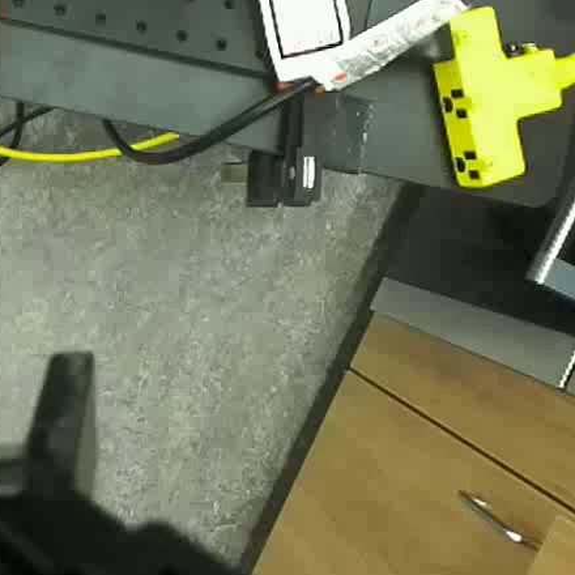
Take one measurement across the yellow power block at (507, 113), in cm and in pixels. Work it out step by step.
Real size ≈ 9.9 cm
Opposite edges: (481, 186), (532, 44)
Size in the image = sqrt((532 - 481)^2 + (186 - 44)^2) = 151 px
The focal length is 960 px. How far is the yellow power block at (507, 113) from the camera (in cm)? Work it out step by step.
Distance from the camera = focal length * real size / size in the image = 960 * 9.9 / 151 = 62.9 cm
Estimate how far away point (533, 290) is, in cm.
89.2
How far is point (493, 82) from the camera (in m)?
0.597
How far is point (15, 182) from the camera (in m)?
1.357
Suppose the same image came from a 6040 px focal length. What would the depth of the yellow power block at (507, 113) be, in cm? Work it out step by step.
Distance from the camera = focal length * real size / size in the image = 6040 * 9.9 / 151 = 396.0 cm
